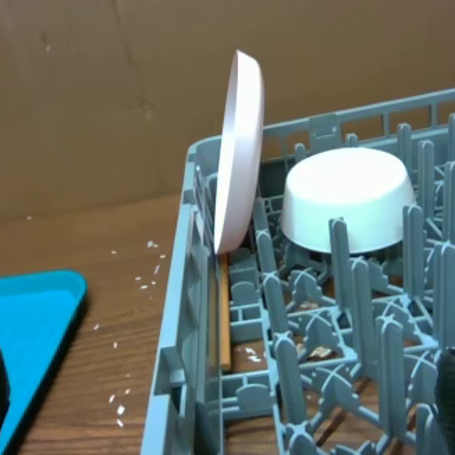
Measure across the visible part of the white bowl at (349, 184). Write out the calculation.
Actual span ≈ 10.1 cm
Edge pixels: (284, 200), (413, 200)
Apparent span = 413 − 284 = 129 px
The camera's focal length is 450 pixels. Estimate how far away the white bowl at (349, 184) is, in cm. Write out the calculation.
Distance from the camera = focal length × actual span ÷ apparent span = 450 × 10.1 ÷ 129 = 35.2 cm
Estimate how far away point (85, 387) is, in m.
0.348
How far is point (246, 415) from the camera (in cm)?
28.4
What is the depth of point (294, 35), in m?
0.547
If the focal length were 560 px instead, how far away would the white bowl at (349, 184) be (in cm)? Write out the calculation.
Distance from the camera = focal length × actual span ÷ apparent span = 560 × 10.1 ÷ 129 = 43.8 cm
